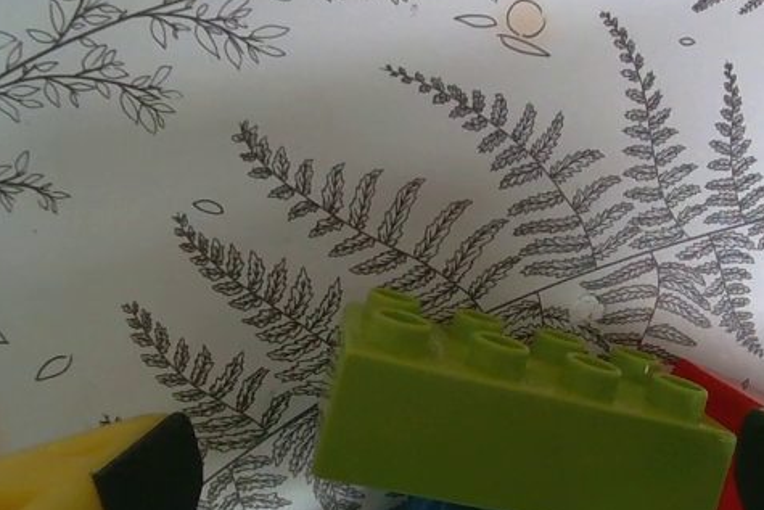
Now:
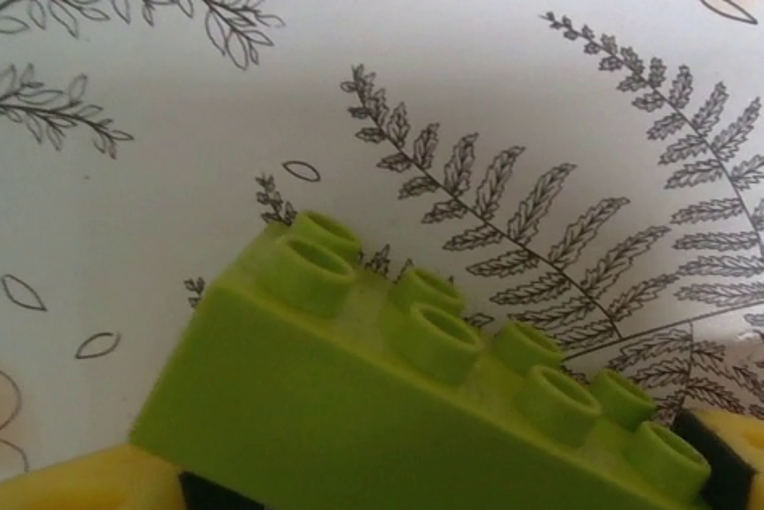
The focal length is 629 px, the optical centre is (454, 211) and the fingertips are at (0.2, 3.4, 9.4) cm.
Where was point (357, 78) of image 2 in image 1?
[244, 130]
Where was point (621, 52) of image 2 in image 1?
[448, 88]
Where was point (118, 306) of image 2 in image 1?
[68, 332]
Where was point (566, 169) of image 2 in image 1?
[418, 183]
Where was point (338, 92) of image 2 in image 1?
[230, 143]
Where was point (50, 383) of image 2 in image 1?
[15, 404]
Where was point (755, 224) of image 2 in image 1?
[575, 209]
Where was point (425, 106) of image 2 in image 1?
[300, 147]
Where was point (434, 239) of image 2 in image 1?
[320, 249]
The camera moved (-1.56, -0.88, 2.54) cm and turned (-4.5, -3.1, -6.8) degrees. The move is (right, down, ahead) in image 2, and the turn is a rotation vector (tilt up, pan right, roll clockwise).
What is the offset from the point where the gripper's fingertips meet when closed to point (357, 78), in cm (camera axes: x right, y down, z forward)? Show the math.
In image 1: (244, 130)
Lens distortion: small
With the camera's turn undone = (244, 130) rotated by (4.5, 3.1, 6.8) degrees = (292, 59)
Parallax in x = 292 - 357 = -65 px
Pixels from centre = 292 - 454 = -162 px
Depth = (focal length * move right - pixels from centre * move ahead) / parallax = (629 * (-1.56) - (-162) * 2.54) / (-65) = (-981.24 - (-411.48)) / (-65) = -569.76 / (-65) = 8.8 cm
Right of the camera = (x - centre x) * depth / focal length = (357 - 454) * 8.8 / 629 = -1.4 cm
Down from the camera = (y - centre y) * depth / focal length = (78 - 211) * 8.8 / 629 = -1.9 cm
From the fingertips = (right, down, depth) - fingertips = (-1.4, -1.9, 8.8) - (0.2, 3.4, 9.4) = (-1.6, -5.3, -0.6) cm
Between the fingers? no
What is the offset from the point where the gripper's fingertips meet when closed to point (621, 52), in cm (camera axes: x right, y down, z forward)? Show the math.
In image 1: (448, 88)
Lens distortion: small
With the camera's turn undone = (448, 88) rotated by (4.5, 3.1, 6.8) degrees = (500, 38)
Parallax in x = 500 - 621 = -121 px
Pixels from centre = 500 - 454 = 46 px
Depth = (focal length * move right - pixels from centre * move ahead) / parallax = (629 * (-1.56) - 46 * 2.54) / (-121) = (-981.24 - 116.84) / (-121) = -1098.08 / (-121) = 9.1 cm
Right of the camera = (x - centre x) * depth / focal length = (621 - 454) * 9.1 / 629 = 2.4 cm
Down from the camera = (y - centre y) * depth / focal length = (52 - 211) * 9.1 / 629 = -2.3 cm
From the fingertips = (right, down, depth) - fingertips = (2.4, -2.3, 9.1) - (0.2, 3.4, 9.4) = (2.2, -5.7, -0.3) cm
Between the fingers? no
